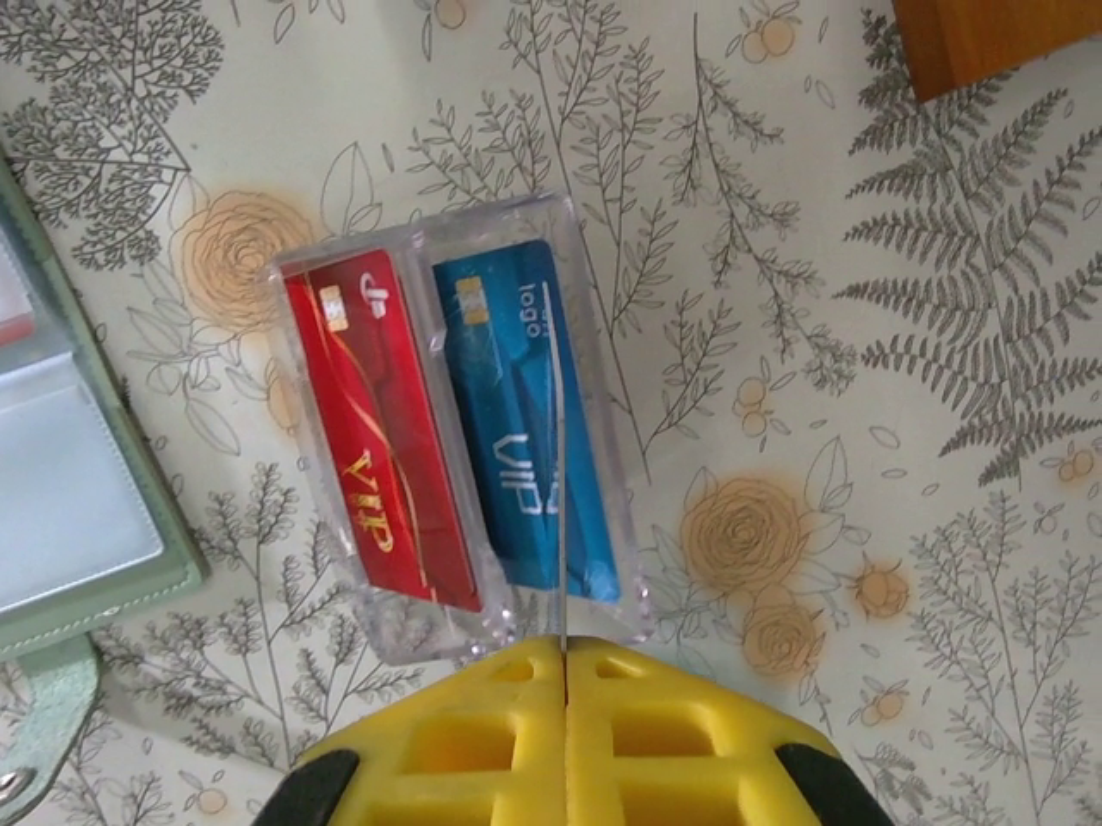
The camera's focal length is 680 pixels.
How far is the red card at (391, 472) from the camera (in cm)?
17.4
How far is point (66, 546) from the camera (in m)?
0.190
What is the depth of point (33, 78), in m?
0.175
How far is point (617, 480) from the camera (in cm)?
14.8
